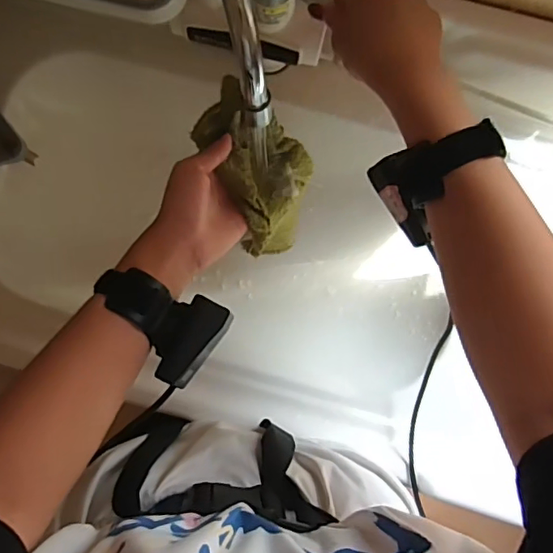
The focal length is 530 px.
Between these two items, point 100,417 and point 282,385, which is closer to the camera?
point 100,417

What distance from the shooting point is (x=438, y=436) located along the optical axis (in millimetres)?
534

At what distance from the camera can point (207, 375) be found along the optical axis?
0.551 m

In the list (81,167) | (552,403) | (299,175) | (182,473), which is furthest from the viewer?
(81,167)

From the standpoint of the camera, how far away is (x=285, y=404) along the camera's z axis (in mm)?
565

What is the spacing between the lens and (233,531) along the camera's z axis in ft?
1.028

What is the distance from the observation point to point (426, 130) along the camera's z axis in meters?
0.339

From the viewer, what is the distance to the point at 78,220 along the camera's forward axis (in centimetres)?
64.6

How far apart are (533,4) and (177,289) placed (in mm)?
403

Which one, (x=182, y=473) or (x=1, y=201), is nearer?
(x=182, y=473)

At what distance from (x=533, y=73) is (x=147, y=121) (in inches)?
16.96

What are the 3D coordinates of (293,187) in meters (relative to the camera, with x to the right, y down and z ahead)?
(0.015, -0.081, 0.496)

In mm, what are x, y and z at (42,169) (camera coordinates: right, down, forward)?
(-270, -122, 600)

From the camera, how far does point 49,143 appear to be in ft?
1.964

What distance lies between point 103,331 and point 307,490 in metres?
0.196

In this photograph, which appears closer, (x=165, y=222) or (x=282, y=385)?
(x=165, y=222)

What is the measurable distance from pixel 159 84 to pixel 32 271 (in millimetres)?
275

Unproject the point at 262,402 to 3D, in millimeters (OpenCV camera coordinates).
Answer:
(-16, 135, 561)

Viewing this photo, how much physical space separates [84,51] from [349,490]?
20.93 inches

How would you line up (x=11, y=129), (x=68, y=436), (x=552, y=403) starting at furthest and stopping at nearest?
(x=11, y=129) → (x=68, y=436) → (x=552, y=403)

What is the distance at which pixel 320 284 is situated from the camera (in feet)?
2.255

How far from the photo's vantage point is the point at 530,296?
11.61 inches

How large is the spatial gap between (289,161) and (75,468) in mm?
314
